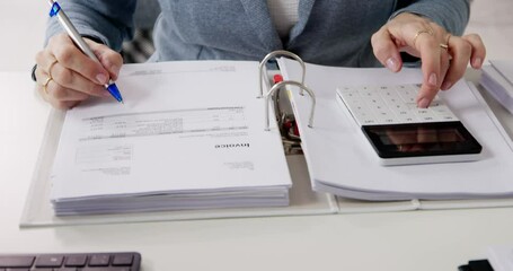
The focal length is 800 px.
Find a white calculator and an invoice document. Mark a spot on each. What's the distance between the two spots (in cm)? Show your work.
White calculator: at (408, 125), depth ≈ 77.0 cm
Invoice document: at (170, 142), depth ≈ 75.2 cm
Offset in the image plane ≈ 22.7 cm
Depth offset = 77.0 − 75.2 = 1.8 cm
Distance = √(offset in the image plane² + depth offset²) = √(22.7² + 1.8²) = 22.8 cm
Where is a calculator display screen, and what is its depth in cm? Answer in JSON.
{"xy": [422, 139], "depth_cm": 75.6}
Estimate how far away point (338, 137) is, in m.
0.77
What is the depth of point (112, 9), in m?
1.03
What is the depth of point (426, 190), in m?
0.72
